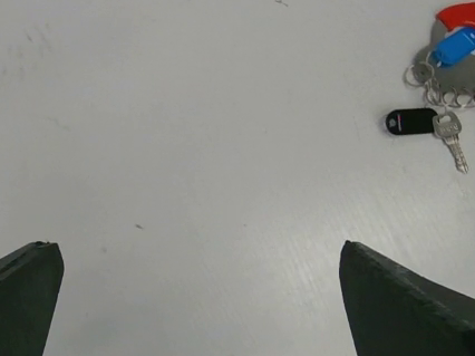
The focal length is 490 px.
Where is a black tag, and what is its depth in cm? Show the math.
Pixel: (407, 121)
Opposite edges: (385, 123), (431, 120)
Apparent size = √((431 − 385)² + (123 − 120)²) = 46 px
Real size ≈ 3.8 cm
Distance from the camera = focal length × real size / apparent size = 490 × 3.8 / 46 = 40.5 cm
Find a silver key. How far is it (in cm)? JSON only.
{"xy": [447, 126], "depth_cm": 39.3}
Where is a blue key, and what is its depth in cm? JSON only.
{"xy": [463, 41], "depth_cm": 39.8}
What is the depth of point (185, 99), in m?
0.423
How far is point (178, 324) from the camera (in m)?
0.397
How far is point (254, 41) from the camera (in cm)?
42.3
